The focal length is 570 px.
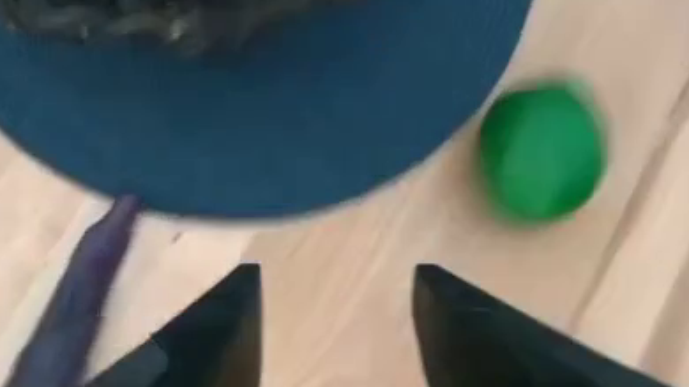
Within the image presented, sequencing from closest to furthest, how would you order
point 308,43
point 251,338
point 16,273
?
point 251,338 < point 16,273 < point 308,43

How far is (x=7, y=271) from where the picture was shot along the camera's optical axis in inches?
11.55

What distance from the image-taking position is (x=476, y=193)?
1.135 ft

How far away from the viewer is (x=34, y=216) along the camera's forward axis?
0.299 meters

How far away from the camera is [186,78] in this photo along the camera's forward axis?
31.9 centimetres

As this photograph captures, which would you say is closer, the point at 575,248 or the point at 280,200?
the point at 280,200

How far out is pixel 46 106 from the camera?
303mm

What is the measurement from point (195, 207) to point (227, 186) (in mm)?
21

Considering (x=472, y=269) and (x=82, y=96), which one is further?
(x=472, y=269)

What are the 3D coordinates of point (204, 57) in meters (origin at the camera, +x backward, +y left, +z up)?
(-0.322, 0.081, 0.078)

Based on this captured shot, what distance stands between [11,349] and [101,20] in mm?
191

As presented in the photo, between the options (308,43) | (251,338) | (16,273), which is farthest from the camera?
(308,43)

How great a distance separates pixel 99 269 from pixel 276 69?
0.488 ft

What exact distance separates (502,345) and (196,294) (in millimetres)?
263

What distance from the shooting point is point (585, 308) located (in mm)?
351

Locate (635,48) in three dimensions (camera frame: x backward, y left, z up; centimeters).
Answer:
(-37.4, -18.0, 9.1)

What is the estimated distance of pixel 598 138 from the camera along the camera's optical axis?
0.301 m

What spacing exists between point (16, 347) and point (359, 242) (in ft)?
0.641

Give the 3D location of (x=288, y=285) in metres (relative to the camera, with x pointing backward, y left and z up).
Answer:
(-0.321, 0.032, -0.051)

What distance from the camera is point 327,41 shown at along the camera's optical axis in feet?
1.105

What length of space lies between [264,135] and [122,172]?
82 mm

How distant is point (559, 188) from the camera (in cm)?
29.6
